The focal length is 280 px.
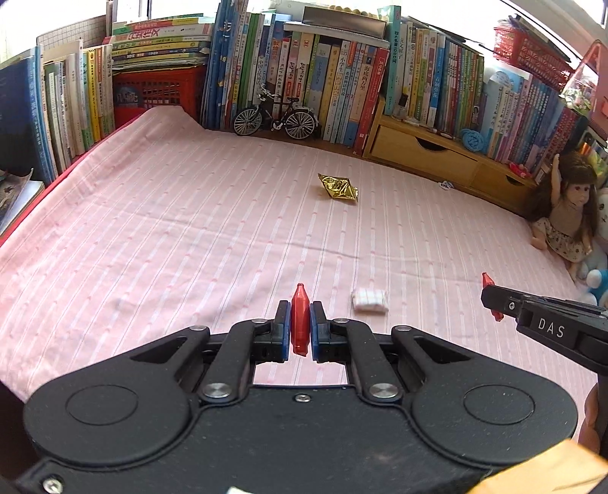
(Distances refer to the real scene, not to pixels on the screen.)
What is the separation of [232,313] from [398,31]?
1.793 feet

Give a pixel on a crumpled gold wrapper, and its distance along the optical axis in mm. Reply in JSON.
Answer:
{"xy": [338, 187], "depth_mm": 433}

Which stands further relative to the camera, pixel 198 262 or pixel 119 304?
pixel 198 262

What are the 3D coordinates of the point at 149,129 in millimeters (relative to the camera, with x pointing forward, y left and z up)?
(452, 289, 210)

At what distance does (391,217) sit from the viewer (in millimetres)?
430

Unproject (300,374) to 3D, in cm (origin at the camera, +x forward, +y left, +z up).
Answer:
(24.2, 0.1, -12.4)

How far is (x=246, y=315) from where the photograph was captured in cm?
27.6

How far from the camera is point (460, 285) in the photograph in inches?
13.80

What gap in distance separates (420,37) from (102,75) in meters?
0.65

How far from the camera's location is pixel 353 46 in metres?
0.44

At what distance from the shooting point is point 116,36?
1.329 ft

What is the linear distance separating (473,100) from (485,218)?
0.26 meters

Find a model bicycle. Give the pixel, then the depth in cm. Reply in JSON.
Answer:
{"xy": [276, 119], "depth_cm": 54.7}

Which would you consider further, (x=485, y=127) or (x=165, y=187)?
(x=485, y=127)

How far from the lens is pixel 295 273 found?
0.32m

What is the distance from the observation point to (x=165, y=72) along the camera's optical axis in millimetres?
440

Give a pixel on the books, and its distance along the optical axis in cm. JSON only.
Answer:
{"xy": [342, 95], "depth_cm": 51.5}

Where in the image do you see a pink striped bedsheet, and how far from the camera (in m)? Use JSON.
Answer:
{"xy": [171, 213], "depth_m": 0.354}

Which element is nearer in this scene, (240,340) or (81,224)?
(240,340)

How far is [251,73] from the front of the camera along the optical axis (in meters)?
0.49

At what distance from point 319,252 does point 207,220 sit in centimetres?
15.0
